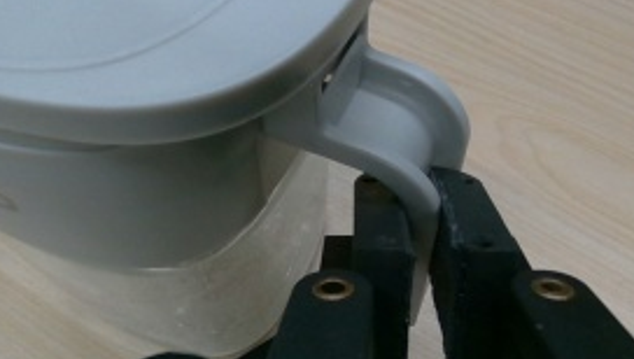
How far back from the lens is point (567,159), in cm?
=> 19.7 cm.
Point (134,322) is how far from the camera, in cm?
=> 15.5 cm.
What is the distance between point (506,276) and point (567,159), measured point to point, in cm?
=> 14.6 cm.
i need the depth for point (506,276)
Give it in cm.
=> 7.3 cm.
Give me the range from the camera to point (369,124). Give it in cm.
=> 9.3 cm.
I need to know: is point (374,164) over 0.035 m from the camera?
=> Yes.
